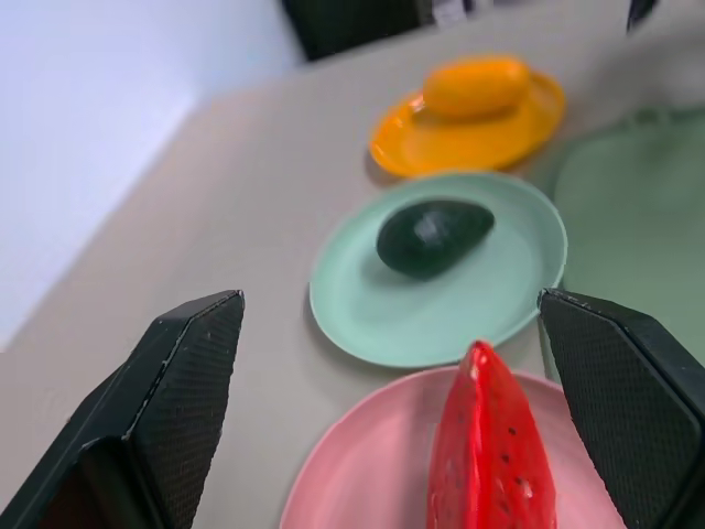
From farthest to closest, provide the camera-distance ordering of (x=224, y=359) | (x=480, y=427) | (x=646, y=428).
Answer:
(x=480, y=427)
(x=224, y=359)
(x=646, y=428)

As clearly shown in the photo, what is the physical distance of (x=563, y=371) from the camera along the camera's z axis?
0.092 meters

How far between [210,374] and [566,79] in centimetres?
49.5

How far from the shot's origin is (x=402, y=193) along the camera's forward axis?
39.3 cm

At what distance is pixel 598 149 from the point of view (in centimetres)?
35.9

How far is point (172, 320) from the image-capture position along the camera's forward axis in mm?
76

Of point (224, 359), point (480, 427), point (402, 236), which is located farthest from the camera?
point (402, 236)

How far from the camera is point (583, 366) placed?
3.27 inches

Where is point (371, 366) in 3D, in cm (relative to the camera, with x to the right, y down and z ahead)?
(1.3, 6.7, 29.1)

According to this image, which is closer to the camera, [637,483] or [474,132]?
[637,483]

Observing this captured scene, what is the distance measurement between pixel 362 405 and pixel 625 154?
28.6 cm

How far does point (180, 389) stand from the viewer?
0.068 m

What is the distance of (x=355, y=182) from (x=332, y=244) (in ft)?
0.345

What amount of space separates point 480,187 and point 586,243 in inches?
3.79

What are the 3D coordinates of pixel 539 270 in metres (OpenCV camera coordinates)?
(0.125, 0.003, 0.290)

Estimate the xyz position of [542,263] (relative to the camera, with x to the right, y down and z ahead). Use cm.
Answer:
(12.8, -0.2, 29.2)

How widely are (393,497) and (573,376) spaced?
176 millimetres

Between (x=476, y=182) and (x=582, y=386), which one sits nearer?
(x=582, y=386)

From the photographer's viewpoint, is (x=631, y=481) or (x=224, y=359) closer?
(x=631, y=481)

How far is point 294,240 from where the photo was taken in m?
0.424

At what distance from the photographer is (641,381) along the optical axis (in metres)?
0.066

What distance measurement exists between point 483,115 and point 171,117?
23.72 inches

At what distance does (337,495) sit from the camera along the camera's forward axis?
0.785ft
